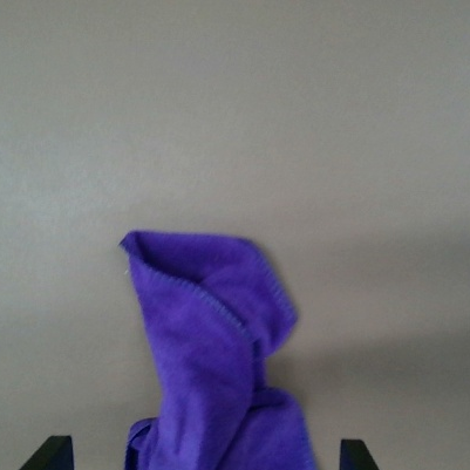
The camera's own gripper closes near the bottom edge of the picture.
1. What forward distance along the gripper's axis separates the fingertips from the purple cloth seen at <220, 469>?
6.1 centimeters.
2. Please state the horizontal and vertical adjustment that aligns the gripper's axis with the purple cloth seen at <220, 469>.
0.1 centimeters to the right, 4.2 centimeters down.
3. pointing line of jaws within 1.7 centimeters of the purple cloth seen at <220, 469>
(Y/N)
N.
